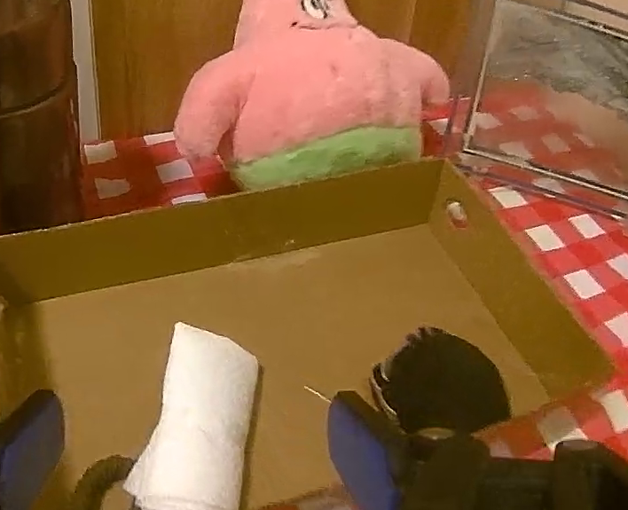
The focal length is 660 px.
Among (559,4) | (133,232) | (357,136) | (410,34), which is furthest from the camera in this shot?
(410,34)

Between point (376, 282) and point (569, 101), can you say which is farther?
point (569, 101)

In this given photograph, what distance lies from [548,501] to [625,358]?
16.37 inches

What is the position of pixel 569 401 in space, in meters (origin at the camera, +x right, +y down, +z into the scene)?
(0.145, 0.081, 0.346)

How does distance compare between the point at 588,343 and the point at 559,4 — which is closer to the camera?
the point at 588,343

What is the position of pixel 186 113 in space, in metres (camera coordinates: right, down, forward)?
(-0.086, -0.097, 0.442)

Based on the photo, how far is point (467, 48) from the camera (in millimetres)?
532

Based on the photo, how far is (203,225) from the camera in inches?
16.94

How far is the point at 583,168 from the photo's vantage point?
0.554 meters

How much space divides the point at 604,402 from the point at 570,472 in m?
0.372

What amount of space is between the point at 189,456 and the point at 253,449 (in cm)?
5.7

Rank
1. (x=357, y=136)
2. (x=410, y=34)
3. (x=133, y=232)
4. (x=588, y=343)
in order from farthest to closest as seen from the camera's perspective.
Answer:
(x=410, y=34) → (x=357, y=136) → (x=133, y=232) → (x=588, y=343)

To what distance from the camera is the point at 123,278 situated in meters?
0.431

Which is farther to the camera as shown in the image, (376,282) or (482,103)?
(482,103)

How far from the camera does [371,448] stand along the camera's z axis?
116 mm

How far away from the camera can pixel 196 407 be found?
0.337 metres

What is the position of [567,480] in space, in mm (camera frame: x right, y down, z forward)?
(37, 32, 86)

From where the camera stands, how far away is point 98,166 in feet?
1.740

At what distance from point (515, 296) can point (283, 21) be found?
25.2 centimetres

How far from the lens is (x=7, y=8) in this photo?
336mm

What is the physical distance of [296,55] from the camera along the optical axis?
1.449ft

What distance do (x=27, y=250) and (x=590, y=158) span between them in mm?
463

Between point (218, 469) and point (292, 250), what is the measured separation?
20.1cm
